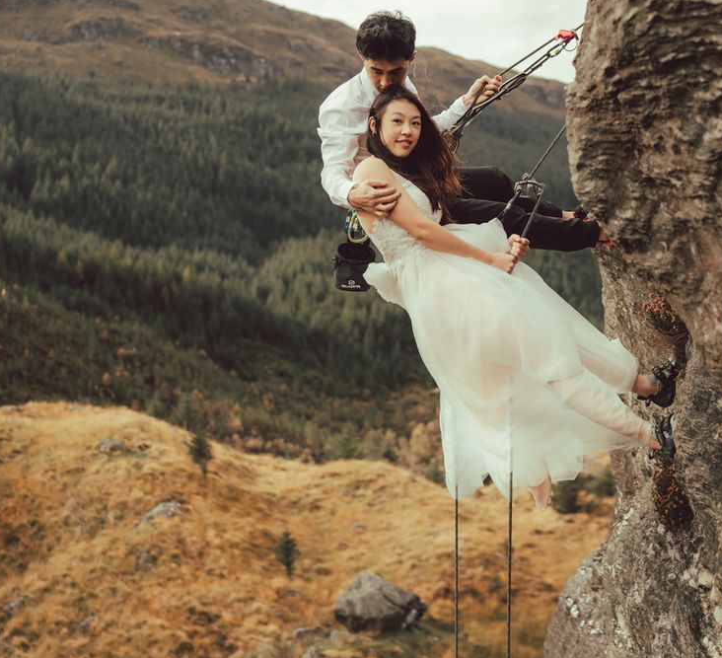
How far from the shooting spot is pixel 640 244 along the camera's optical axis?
3.76 m

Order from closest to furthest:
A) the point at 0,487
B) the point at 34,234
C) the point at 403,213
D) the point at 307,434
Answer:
the point at 403,213
the point at 0,487
the point at 307,434
the point at 34,234

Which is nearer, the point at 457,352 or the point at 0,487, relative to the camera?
the point at 457,352

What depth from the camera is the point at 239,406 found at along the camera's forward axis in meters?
41.7

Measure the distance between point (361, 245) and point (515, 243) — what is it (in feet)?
4.04

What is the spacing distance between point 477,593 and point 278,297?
5235 centimetres

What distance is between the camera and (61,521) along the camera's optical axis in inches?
610

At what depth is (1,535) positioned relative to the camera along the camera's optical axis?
50.3ft

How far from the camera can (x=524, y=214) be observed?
4.48m

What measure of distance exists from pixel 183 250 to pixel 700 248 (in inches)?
2904

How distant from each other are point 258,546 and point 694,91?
13802 millimetres

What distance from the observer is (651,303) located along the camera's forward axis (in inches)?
193

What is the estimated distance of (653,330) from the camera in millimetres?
4949

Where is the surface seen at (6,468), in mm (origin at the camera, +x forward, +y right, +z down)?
(16794, -8212, 3220)

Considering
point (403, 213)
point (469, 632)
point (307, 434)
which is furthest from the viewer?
point (307, 434)

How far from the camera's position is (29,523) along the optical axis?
1563 cm

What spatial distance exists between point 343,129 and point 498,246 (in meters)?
1.24

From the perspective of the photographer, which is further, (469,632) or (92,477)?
(92,477)

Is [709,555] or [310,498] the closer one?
[709,555]

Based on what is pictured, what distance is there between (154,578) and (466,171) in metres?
11.3

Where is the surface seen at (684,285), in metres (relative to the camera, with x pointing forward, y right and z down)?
(3.66, 1.62, -0.22)

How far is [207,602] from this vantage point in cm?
1298

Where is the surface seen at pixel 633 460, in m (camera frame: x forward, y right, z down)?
(6.67, 2.49, 1.20)
